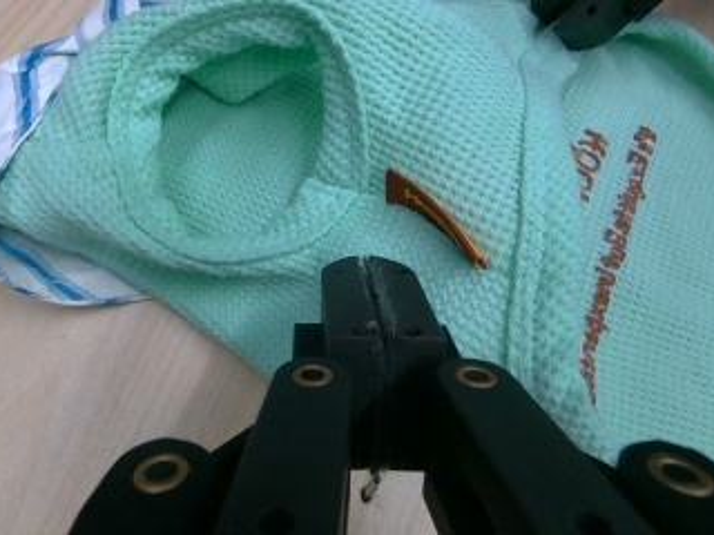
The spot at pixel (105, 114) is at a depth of 12.5cm.
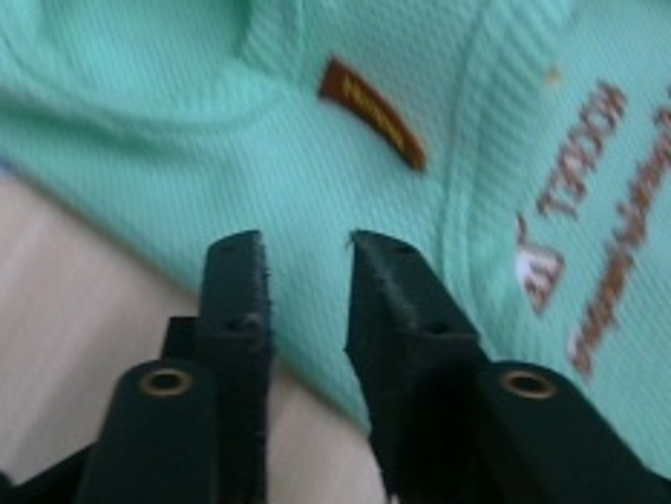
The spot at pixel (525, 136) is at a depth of 13.1cm.
